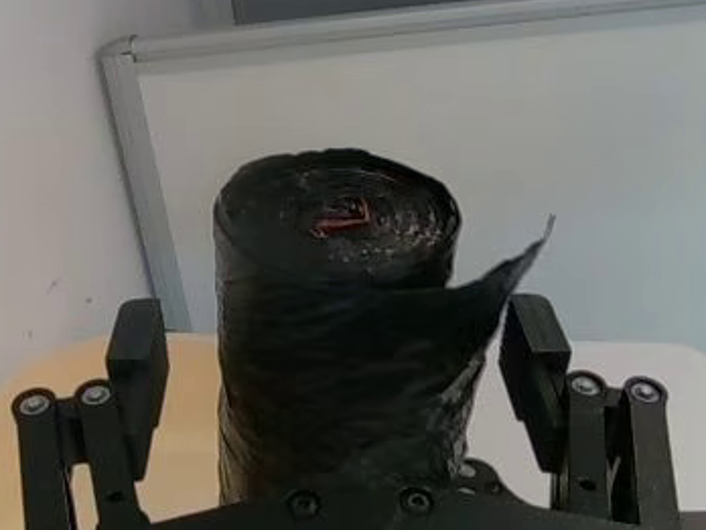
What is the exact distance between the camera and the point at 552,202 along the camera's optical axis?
754 mm

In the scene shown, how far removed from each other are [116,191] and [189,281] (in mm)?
117

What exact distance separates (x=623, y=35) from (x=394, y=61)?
0.647 ft

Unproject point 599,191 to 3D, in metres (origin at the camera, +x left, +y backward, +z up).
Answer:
(-0.228, -0.745, 0.068)

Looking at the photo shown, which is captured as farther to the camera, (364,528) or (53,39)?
(53,39)

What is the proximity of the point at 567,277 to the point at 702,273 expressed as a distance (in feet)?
0.412

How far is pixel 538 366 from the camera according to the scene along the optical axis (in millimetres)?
164

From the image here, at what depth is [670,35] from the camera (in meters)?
0.680

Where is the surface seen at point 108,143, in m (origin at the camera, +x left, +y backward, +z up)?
(0.239, -0.771, 0.119)

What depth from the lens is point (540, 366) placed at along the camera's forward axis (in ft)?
0.538

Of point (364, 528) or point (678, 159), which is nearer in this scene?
point (364, 528)

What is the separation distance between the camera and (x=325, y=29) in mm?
707

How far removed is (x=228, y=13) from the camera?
1.130 meters

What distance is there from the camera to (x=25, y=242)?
25.05 inches

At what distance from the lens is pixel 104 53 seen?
2.420ft

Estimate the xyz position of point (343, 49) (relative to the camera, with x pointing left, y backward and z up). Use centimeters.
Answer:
(0.9, -71.5, 19.4)

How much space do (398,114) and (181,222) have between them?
24.4 centimetres

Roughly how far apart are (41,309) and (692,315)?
0.605 metres

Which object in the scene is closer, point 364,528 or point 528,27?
point 364,528

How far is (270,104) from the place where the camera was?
74.3 cm

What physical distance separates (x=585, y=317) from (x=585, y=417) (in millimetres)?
674
